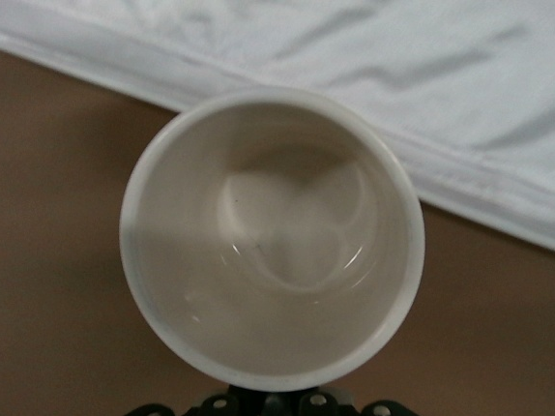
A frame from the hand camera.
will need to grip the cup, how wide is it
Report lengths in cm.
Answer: 9.6 cm
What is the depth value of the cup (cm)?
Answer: 19.8 cm
